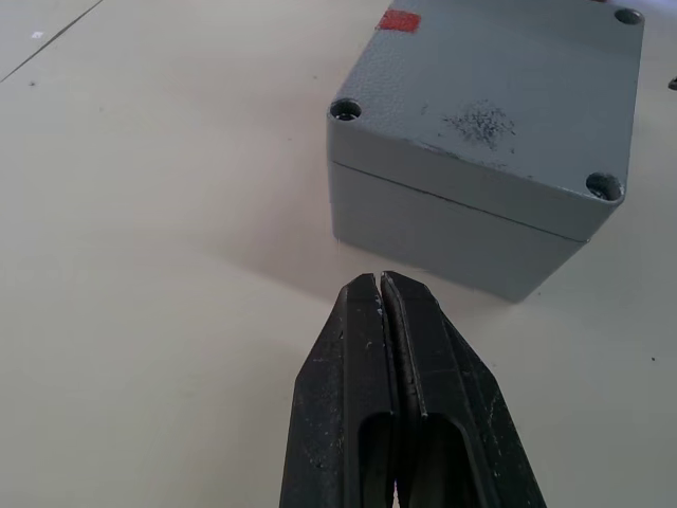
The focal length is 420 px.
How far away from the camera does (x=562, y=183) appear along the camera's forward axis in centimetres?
9.1

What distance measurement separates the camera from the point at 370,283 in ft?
0.303

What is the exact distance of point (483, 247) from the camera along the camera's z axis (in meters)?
0.119

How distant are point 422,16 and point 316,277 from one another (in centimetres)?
8.6

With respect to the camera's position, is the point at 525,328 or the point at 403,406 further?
the point at 525,328

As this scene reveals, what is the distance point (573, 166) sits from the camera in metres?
0.093

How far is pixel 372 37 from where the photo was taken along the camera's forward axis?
0.114 metres

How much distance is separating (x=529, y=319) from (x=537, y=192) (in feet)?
0.184

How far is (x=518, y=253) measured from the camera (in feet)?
0.378

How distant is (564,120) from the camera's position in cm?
10.0

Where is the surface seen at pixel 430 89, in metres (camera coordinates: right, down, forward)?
(0.023, -0.041, 0.104)

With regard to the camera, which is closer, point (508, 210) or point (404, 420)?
point (404, 420)

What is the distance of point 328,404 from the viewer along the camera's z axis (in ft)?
0.196

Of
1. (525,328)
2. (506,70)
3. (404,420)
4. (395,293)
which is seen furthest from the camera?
(525,328)

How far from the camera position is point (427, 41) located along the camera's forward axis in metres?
0.113

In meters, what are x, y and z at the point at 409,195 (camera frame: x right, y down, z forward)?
(0.019, -0.016, 0.112)

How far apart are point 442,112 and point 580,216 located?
0.040 m

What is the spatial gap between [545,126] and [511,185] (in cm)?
1.8

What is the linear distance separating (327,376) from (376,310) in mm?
18

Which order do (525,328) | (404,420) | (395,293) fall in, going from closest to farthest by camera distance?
(404,420) → (395,293) → (525,328)

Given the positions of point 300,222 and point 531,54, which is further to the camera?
point 300,222

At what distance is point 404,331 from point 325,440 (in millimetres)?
23

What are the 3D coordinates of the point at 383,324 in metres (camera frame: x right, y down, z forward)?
(0.008, 0.013, 0.074)
